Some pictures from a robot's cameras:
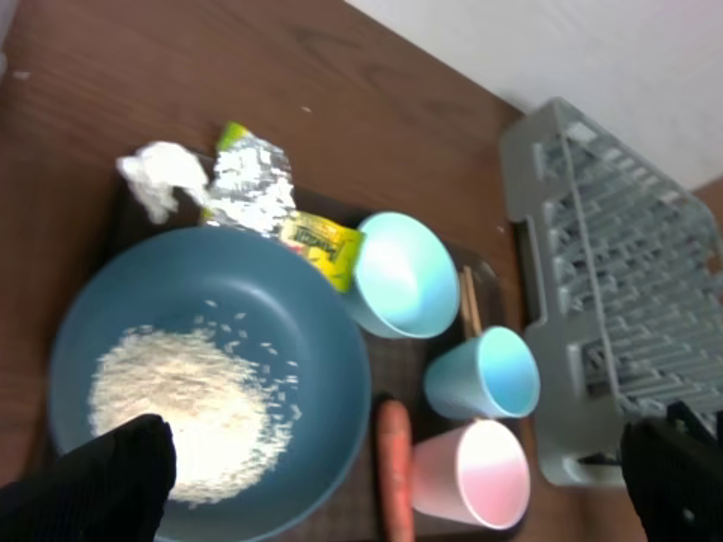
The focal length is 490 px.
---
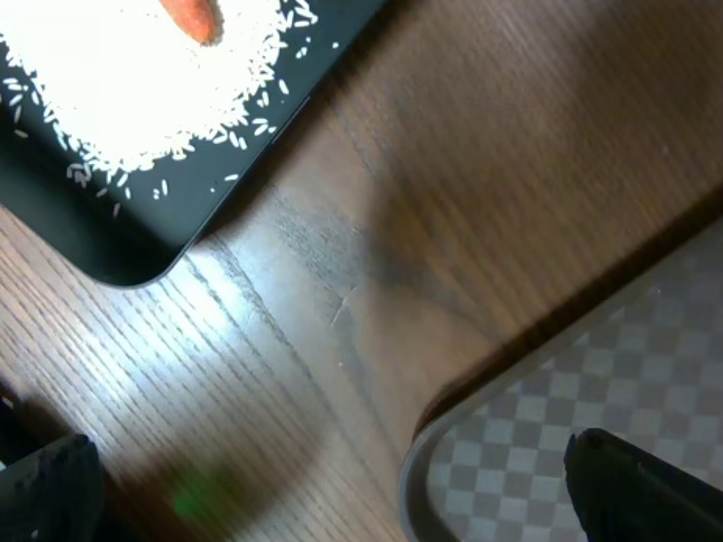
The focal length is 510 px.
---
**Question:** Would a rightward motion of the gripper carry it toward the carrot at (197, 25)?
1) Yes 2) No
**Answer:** 2

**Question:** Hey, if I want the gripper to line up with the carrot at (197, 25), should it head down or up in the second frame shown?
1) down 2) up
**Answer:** 2

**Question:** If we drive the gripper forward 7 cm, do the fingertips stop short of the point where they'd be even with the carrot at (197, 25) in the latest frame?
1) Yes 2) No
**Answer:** 1

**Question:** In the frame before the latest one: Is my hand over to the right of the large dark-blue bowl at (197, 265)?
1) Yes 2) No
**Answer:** 1

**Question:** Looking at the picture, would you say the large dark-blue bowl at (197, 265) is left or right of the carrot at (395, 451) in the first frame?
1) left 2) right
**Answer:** 1

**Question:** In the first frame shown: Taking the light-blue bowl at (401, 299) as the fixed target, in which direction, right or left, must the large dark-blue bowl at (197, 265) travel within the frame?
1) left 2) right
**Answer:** 2

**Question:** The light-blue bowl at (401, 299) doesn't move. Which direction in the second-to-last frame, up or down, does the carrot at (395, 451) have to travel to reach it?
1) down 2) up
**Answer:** 2

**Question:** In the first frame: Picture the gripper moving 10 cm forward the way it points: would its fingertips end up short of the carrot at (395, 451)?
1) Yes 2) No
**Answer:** 1

